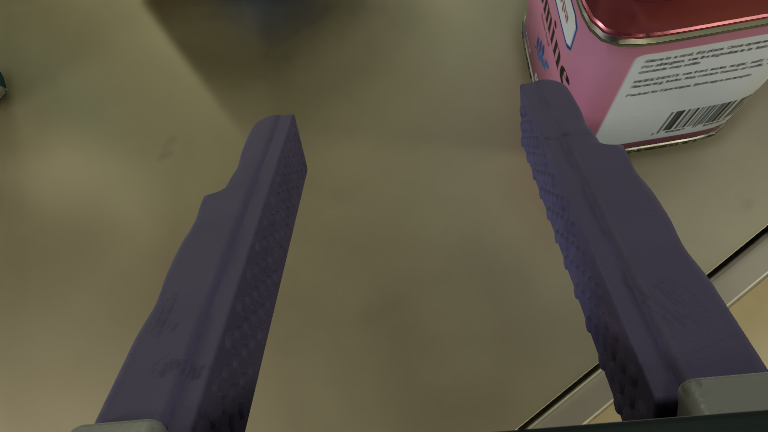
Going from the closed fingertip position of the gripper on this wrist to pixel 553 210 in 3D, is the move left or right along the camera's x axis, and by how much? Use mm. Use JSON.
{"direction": "right", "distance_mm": 28}

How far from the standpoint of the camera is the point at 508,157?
270 mm

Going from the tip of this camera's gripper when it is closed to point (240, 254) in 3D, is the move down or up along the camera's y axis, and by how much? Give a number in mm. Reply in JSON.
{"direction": "down", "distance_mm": 30}

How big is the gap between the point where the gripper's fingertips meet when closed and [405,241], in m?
0.10

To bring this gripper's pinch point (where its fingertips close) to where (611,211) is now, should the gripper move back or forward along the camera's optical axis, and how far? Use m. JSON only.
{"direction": "back", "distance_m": 0.060}

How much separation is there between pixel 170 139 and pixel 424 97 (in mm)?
117

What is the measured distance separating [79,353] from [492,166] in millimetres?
191

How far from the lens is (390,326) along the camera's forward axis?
25.8 cm

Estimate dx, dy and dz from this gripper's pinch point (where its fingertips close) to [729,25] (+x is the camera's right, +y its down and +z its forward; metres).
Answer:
(0.086, -0.029, 0.006)

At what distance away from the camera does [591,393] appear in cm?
24.1

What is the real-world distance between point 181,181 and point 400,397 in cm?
13.4

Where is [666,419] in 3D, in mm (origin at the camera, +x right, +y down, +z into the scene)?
(27, 19, 61)

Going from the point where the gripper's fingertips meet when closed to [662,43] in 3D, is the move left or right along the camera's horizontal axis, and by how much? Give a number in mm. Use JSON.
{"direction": "right", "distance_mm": 70}

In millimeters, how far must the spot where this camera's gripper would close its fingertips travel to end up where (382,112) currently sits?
118

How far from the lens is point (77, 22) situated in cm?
31.5

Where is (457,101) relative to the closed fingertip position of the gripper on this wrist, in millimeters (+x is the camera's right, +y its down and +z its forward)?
(25, -27, 113)

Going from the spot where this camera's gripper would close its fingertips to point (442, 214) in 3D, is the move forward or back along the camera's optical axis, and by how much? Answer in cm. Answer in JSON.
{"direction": "forward", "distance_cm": 10.1}

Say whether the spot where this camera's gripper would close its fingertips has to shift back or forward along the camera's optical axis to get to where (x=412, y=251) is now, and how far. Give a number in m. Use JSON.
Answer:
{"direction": "forward", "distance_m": 0.098}

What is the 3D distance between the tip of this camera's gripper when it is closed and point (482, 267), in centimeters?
10.8

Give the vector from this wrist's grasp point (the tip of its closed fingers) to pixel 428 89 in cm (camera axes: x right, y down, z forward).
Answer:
(1.3, -3.3, 11.6)
